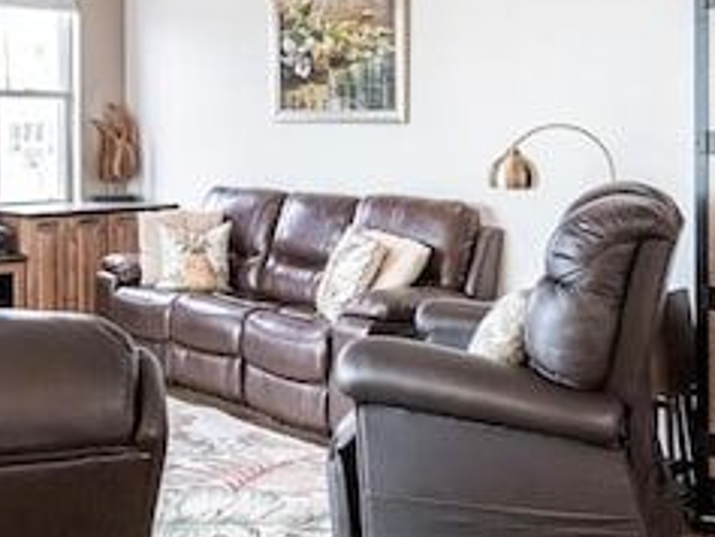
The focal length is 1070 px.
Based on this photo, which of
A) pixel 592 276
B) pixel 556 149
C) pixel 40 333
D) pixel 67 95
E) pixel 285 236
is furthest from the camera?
pixel 67 95

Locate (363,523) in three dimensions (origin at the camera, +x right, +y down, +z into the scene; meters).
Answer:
(0.01, 0.76, 3.38)

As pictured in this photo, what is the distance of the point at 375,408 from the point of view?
3.20m

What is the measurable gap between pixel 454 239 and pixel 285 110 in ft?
5.13

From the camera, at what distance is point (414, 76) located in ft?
17.5

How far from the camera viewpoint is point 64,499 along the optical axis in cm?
137

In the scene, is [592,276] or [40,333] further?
[592,276]

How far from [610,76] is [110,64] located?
12.6ft

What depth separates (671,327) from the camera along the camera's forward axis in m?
3.72

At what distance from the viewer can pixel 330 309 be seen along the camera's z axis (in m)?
5.00

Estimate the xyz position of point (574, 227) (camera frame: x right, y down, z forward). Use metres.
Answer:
(0.56, -0.11, 2.86)

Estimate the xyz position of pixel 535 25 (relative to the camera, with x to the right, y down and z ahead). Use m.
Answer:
(0.79, -1.09, 4.76)

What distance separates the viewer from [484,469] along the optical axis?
10.1ft

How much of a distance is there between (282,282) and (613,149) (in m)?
1.94

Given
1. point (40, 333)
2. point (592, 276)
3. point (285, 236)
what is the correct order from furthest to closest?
point (285, 236) → point (592, 276) → point (40, 333)

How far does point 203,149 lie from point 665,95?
3204 millimetres

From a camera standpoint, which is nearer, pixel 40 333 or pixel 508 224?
pixel 40 333

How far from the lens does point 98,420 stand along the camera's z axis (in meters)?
1.36

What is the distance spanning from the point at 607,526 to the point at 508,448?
1.03 ft

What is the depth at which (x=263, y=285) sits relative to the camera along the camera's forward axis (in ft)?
18.9

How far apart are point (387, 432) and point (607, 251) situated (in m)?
0.85

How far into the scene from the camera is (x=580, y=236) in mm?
2837
